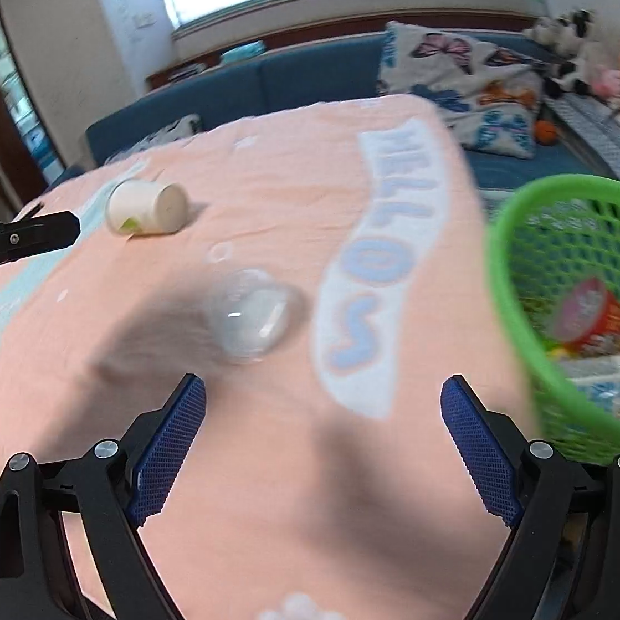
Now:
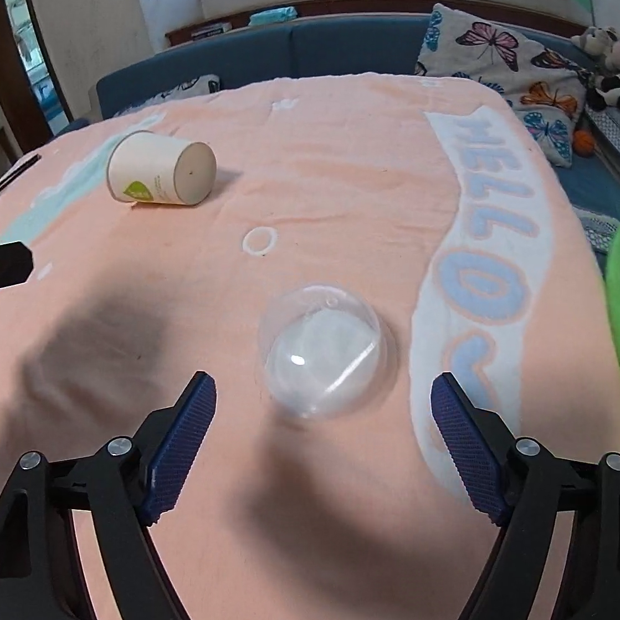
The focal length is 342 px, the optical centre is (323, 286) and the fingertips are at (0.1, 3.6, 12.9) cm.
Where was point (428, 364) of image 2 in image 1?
[326, 318]
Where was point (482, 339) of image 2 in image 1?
[372, 297]
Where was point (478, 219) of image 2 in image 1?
[383, 213]
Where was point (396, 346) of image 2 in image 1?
[304, 308]
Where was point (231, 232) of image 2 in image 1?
[200, 249]
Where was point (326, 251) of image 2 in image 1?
[264, 253]
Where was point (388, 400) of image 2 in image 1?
[296, 343]
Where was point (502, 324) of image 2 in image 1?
[389, 285]
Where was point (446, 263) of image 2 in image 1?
[351, 248]
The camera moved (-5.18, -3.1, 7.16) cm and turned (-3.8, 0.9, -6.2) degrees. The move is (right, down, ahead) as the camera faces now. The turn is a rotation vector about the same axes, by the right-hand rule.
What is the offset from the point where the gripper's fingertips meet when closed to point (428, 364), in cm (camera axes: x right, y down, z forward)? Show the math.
Same point in image 1: (326, 318)
Lens distortion: small
With the camera's turn undone = (326, 318) rotated by (3.8, -0.9, 6.2) degrees = (318, 295)
Disparity in x = 318 - 428 = -110 px
Pixels from centre = 318 - 323 = -5 px
Depth = (focal length × move right - pixels from centre × move ahead) / disparity = (342 × (-5.18) - (-5) × 7.16) / (-110) = (-1771.56 - (-35.8)) / (-110) = -1735.76 / (-110) = 15.8 cm
Right of the camera ≈ 5.1 cm
Down from the camera ≈ 3.8 cm
Offset = (right, down, depth) - fingertips = (5.1, 3.8, 15.8) - (0.1, 3.6, 12.9) = (5.0, 0.2, 2.9) cm
Is that point where the fingertips would close? no
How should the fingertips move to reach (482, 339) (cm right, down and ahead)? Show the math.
Same point in image 1: (372, 297)
Lens distortion: too large to triangulate
Depth by eye ≈ 15.8 cm
Right of the camera ≈ 8.0 cm
Down from the camera ≈ 2.7 cm
Offset = (right, down, depth) - fingertips = (8.0, 2.7, 15.8) - (0.1, 3.6, 12.9) = (7.9, -0.9, 2.9) cm
Is that point where the fingertips would close? no
